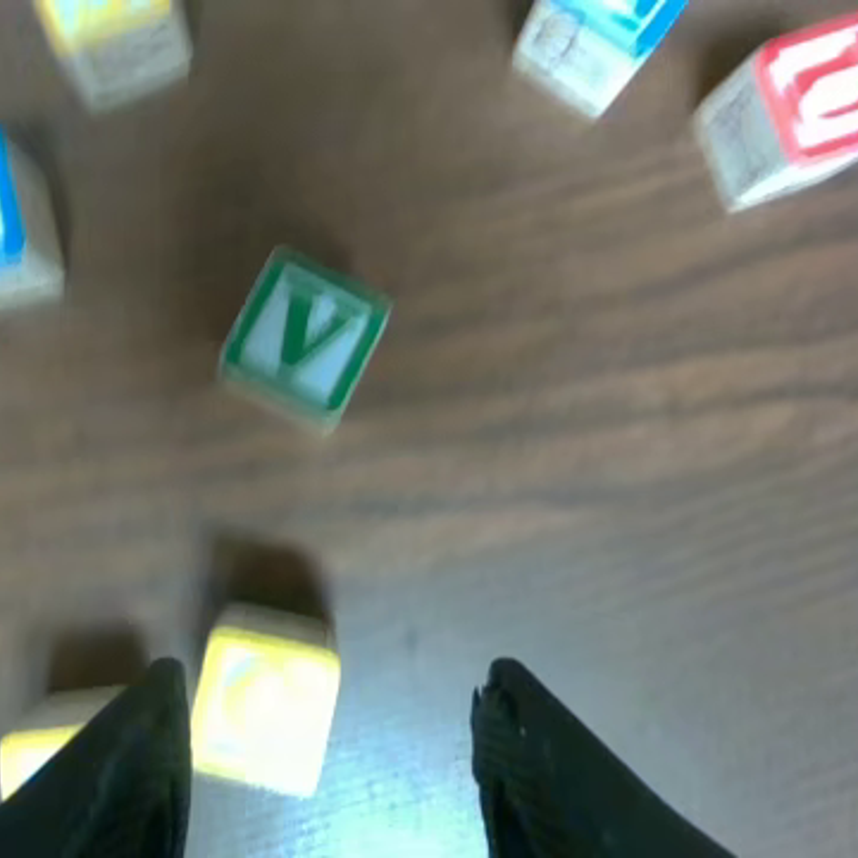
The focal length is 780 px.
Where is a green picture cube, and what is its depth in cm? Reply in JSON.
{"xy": [313, 318], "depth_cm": 17.5}
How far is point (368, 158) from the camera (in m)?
0.208
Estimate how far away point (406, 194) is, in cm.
20.7
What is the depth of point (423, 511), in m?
0.203
